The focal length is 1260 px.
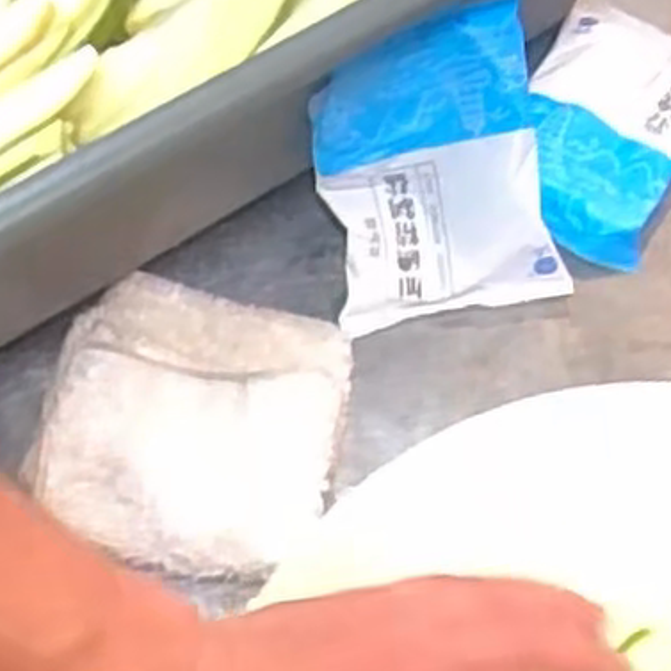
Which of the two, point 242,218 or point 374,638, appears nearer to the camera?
point 374,638

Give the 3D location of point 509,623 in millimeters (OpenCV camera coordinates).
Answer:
(63, 102, 462)

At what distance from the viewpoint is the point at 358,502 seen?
60.3 centimetres

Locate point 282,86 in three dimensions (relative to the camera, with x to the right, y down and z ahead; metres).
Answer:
(-0.026, -0.121, 0.611)

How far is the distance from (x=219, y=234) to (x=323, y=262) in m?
0.061

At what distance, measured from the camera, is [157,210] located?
0.650 m

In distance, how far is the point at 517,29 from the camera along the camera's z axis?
66.2cm

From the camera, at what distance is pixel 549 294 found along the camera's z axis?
689 mm

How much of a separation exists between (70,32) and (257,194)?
0.447ft

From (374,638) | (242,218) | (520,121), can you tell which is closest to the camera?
(374,638)

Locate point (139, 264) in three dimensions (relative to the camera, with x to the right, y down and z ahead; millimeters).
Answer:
(-106, -40, 705)

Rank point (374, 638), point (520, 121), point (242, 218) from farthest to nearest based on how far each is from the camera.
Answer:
1. point (242, 218)
2. point (520, 121)
3. point (374, 638)

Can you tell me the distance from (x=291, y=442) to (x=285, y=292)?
11.7cm

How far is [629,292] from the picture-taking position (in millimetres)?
693

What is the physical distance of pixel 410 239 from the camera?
2.242ft

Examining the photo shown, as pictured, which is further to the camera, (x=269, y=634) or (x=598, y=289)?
(x=598, y=289)

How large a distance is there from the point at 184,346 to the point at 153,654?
25.6cm

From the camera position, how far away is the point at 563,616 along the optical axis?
0.476 metres

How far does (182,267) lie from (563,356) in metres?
0.216

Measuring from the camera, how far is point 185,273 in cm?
71.2

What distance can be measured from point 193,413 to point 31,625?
223 mm

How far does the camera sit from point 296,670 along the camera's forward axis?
45.5 centimetres

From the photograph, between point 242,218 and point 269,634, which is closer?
point 269,634
